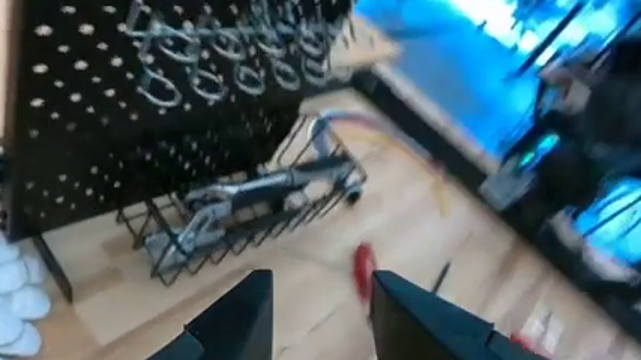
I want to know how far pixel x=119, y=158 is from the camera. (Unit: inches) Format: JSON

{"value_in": 16.1}

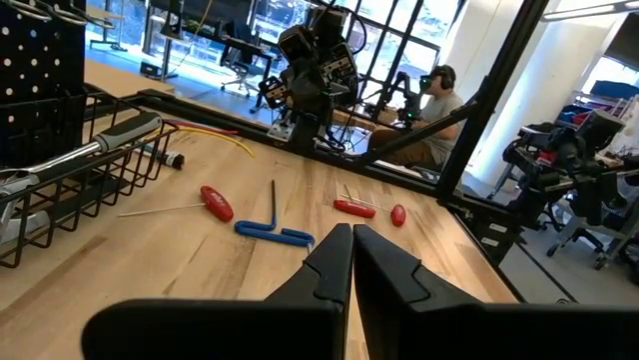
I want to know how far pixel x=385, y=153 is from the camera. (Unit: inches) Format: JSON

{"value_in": 33.7}

